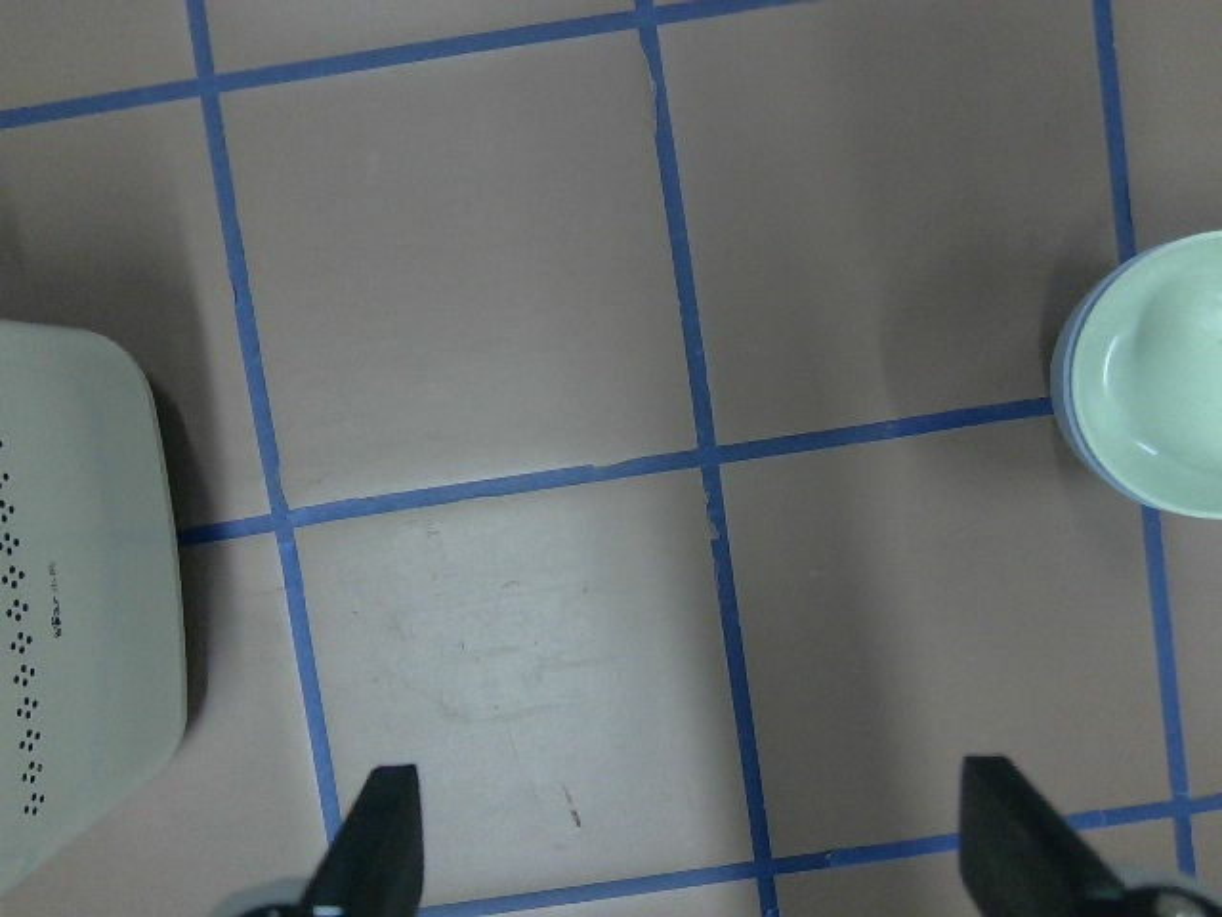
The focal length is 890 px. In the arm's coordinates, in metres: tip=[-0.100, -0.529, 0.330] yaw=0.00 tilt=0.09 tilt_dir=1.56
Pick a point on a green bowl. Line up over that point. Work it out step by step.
Green bowl: pixel (1167, 375)
Spot straight below the gripper: (643, 551)
Gap right in the picture ~ 0.282 m
Gap up in the picture ~ 0.090 m
Picture right, in the arm's axes = (cos(yaw), sin(yaw)) = (cos(0.00), sin(0.00)) = (1.000, 0.000)
Picture up, in the arm's axes = (-sin(yaw), cos(yaw)) = (0.000, 1.000)
Move = gap right * picture right + gap up * picture up = 0.282 * (1.000, 0.000) + 0.090 * (0.000, 1.000) = (0.282, 0.090) m
Goal = tip + move = (-0.100, -0.529) + (0.282, 0.090) = (0.182, -0.439) m
Length of the move = sqrt(0.282**2 + 0.090**2) = 0.296 m
Lined up before the move (within 0.02 m)? 0.296 >= 0.02, so no
